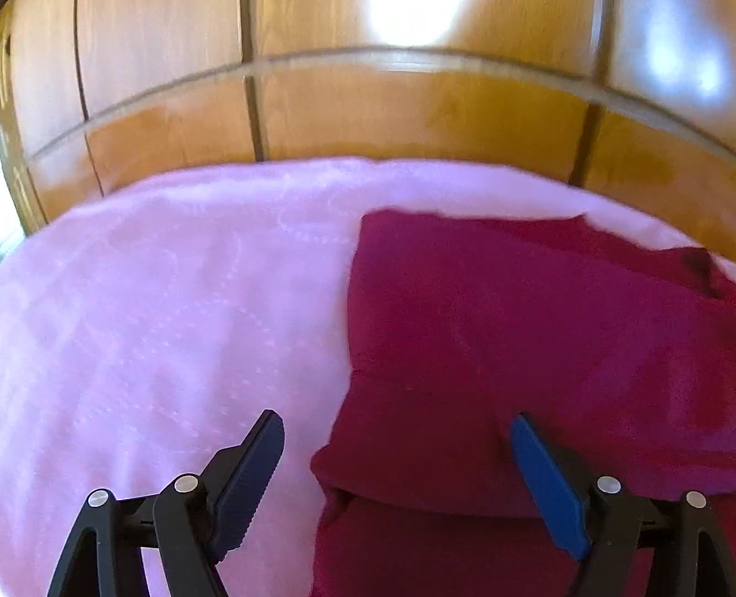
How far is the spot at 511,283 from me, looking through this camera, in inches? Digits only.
6.2

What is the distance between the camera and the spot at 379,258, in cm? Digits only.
18.0

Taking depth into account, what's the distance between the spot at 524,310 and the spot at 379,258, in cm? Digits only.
7.9

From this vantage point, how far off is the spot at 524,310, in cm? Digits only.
14.7

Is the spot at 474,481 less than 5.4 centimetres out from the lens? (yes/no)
No

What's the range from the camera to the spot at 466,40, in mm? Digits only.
261

